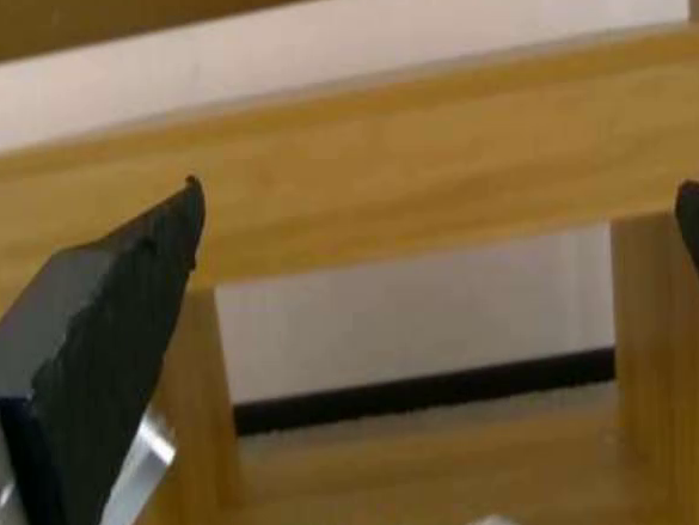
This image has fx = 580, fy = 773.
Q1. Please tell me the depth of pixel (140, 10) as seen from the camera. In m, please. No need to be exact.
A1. Around 0.70 meters

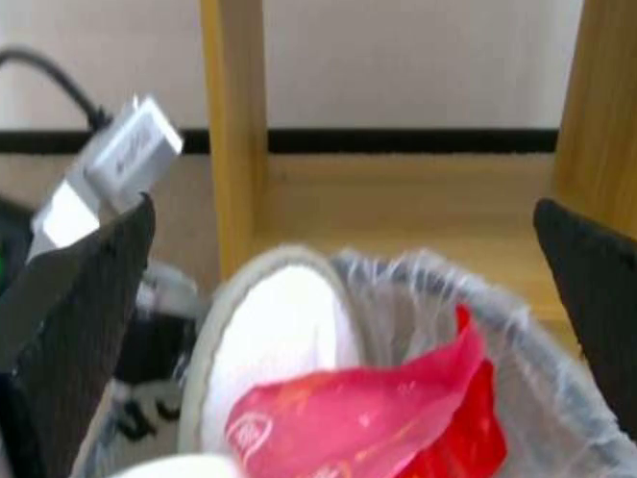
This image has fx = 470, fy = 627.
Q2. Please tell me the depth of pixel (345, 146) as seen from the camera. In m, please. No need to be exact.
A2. Around 1.13 meters

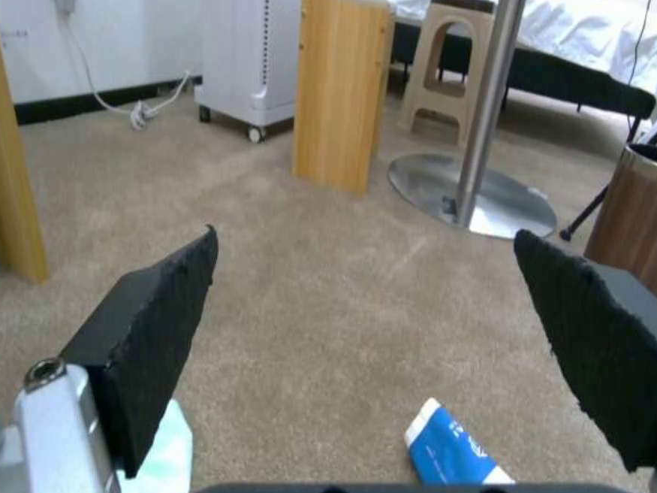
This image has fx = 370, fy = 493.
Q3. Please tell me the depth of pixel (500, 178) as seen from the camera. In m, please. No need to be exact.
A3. Around 1.35 meters

